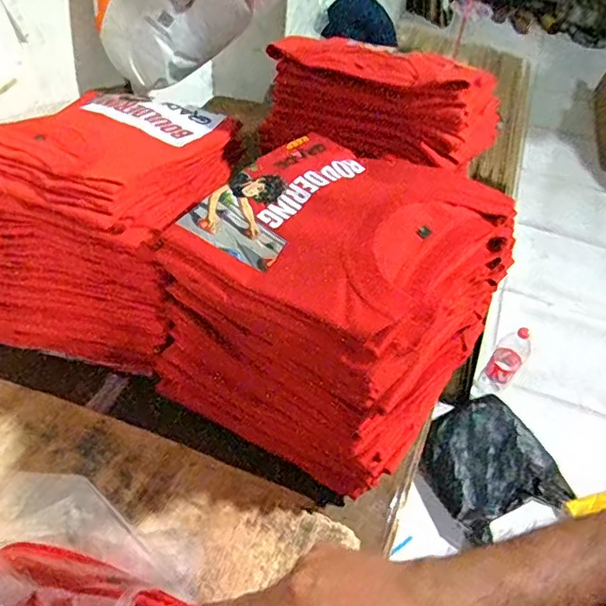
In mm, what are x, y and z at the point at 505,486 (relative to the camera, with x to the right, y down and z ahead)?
(545, 494, 1470)

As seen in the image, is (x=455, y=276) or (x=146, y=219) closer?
(x=455, y=276)

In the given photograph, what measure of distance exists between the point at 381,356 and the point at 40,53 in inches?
25.88

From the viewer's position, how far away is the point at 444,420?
4.922 ft

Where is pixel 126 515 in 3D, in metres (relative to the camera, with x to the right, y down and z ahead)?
(-0.190, 0.228, 0.589)

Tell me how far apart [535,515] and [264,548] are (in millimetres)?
1126

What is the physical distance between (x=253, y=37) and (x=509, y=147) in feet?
1.923

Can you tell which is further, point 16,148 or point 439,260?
point 16,148

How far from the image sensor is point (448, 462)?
146.3 centimetres

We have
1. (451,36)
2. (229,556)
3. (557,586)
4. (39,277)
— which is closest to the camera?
(557,586)

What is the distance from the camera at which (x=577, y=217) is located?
7.547 ft

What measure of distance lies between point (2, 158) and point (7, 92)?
19.6cm

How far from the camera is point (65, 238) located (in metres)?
0.598

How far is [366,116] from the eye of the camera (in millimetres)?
681

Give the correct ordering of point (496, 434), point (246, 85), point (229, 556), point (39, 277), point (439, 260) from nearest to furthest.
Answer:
1. point (439, 260)
2. point (229, 556)
3. point (39, 277)
4. point (246, 85)
5. point (496, 434)

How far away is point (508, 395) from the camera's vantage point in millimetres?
1681

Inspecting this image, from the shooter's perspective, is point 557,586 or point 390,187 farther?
point 390,187

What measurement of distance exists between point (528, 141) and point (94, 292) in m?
2.295

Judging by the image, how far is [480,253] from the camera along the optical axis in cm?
51.0

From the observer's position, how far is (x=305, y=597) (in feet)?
1.099

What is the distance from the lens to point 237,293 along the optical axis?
0.513 meters

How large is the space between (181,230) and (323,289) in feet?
0.605

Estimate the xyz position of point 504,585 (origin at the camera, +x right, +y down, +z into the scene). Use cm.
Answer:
(12.5, 17.5, 33.9)
